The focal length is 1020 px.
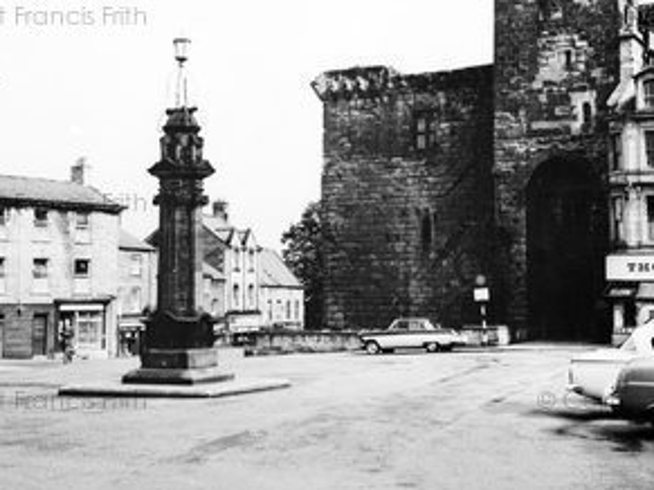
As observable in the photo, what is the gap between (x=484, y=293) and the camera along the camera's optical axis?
4302 centimetres

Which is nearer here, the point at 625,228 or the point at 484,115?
the point at 625,228

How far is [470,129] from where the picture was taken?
48391 mm

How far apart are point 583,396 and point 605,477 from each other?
278 inches

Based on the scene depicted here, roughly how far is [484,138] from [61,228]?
68.2 ft

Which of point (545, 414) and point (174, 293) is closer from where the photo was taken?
point (545, 414)

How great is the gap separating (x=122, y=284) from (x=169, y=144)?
4028 centimetres

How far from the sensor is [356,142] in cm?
5120

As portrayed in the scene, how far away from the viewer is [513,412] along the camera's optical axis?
53.5 feet

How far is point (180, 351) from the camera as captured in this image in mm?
20361

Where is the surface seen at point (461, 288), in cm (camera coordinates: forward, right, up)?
(4752, 631, -204)

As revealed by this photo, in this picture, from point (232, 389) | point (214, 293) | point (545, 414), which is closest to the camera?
point (545, 414)

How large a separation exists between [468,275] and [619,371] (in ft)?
109

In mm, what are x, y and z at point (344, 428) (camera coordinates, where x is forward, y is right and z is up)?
(14360, 260, -2550)

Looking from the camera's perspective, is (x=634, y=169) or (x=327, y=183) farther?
(x=327, y=183)

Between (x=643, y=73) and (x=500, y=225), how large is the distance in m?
9.25

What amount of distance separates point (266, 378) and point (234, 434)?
386 inches

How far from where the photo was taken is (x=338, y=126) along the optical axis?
5174 cm

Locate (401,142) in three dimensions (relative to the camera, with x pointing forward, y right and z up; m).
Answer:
(49.90, 3.66, 5.03)

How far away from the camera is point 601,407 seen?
1707 cm

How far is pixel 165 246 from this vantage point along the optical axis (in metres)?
20.4

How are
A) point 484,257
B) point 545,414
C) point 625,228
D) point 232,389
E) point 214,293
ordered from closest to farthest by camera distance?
1. point 545,414
2. point 232,389
3. point 625,228
4. point 484,257
5. point 214,293

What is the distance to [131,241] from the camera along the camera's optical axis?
60565mm
